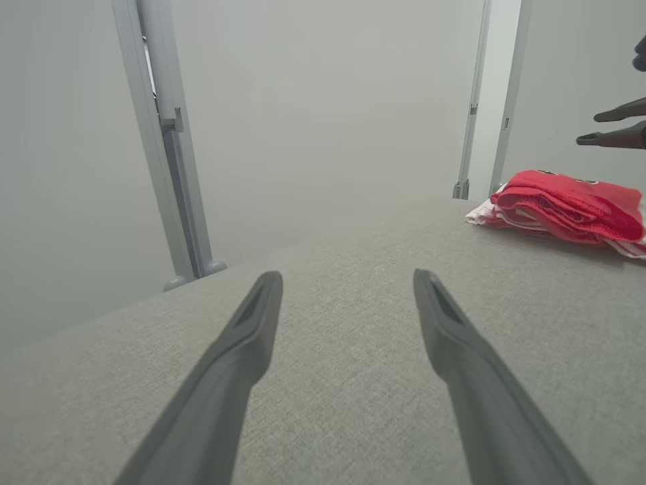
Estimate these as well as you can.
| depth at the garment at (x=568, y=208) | 0.29 m. |
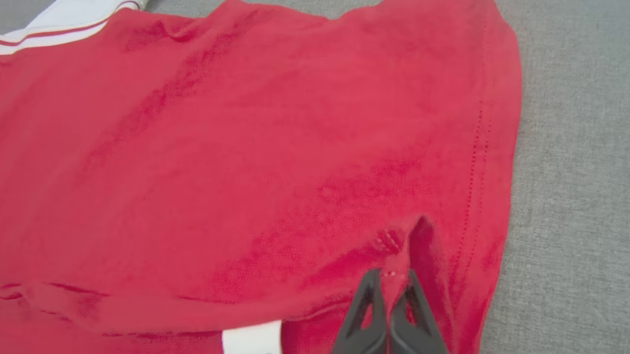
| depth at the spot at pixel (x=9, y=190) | 0.25 m. |
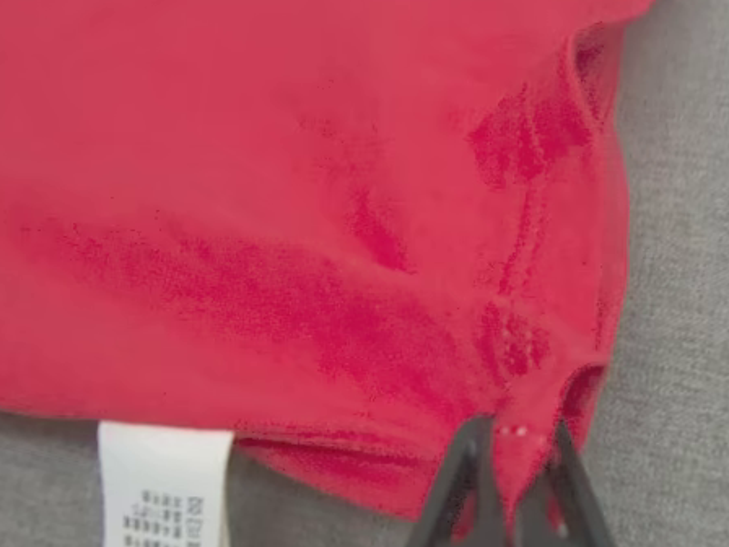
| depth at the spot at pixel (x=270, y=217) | 0.18 m. |
